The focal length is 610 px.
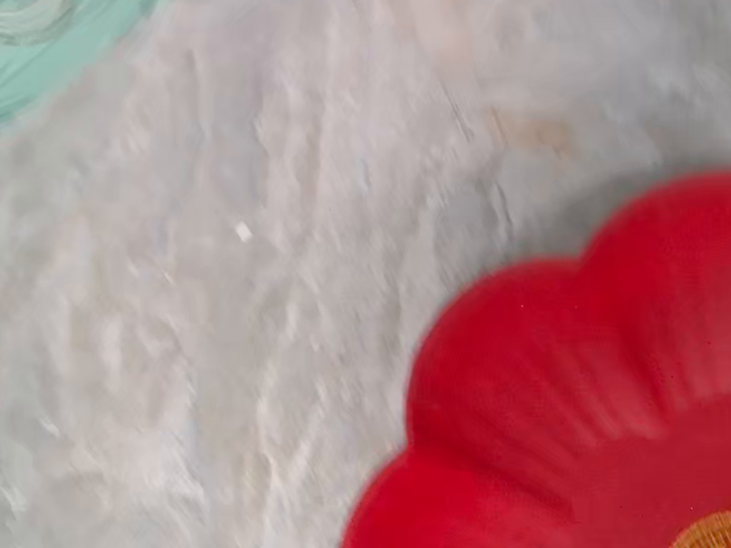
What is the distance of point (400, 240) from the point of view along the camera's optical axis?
0.317 metres

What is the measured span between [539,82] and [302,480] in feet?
0.725

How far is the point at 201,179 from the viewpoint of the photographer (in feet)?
1.303

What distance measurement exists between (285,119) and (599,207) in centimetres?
20.0

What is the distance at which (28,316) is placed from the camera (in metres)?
0.420

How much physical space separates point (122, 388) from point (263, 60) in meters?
0.222

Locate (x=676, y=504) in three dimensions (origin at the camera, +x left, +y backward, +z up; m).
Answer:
(-0.113, -0.229, -0.078)

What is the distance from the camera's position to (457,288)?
293 millimetres

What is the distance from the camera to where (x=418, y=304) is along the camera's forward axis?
29.9 cm

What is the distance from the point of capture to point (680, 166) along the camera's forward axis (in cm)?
27.1

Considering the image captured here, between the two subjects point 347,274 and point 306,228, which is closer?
point 347,274

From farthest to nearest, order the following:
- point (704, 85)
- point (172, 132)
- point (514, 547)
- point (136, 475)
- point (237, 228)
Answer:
point (172, 132)
point (237, 228)
point (136, 475)
point (704, 85)
point (514, 547)

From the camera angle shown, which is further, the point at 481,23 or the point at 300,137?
the point at 300,137

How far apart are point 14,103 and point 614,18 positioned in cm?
50.0

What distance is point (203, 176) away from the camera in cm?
39.9

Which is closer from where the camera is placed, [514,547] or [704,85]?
[514,547]

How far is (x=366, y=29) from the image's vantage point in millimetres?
385

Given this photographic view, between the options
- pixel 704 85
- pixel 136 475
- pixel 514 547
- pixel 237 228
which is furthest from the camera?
pixel 237 228

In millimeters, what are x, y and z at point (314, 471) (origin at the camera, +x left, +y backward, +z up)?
(24, -290, -86)

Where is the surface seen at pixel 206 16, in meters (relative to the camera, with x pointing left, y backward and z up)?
(0.123, -0.464, 0.188)

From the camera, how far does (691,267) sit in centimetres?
22.4

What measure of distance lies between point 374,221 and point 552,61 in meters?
0.121

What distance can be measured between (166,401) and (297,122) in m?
0.174
